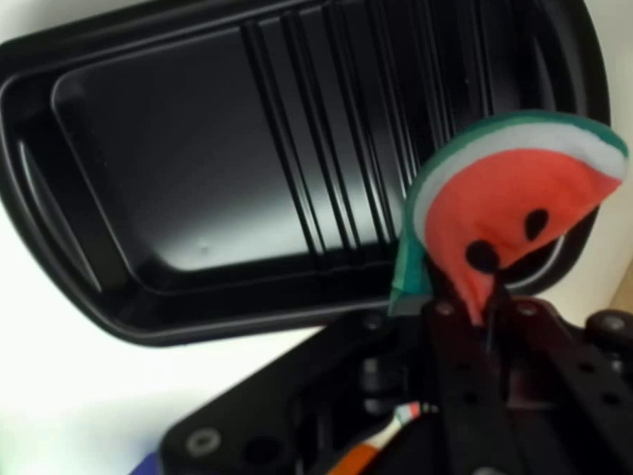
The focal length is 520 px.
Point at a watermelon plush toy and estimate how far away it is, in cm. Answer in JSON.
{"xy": [518, 185], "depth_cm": 13.8}
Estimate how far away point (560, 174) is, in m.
0.137
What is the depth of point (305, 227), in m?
0.253
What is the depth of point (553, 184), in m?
0.138
